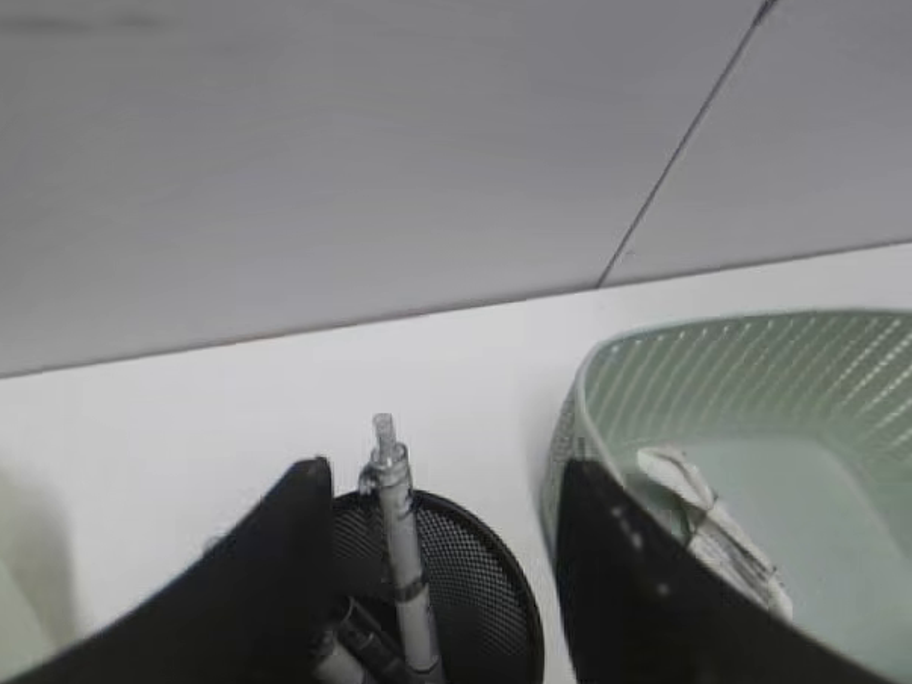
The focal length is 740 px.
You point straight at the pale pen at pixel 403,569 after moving 1.1 centimeters left and 7.6 centimeters down.
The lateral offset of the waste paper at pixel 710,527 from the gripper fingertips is 11.8 centimeters right.
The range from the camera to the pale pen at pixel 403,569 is 21.9 centimeters.
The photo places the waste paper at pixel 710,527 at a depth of 32.3 centimeters.
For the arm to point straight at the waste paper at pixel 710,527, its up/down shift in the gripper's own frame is 13.0 centimeters down.
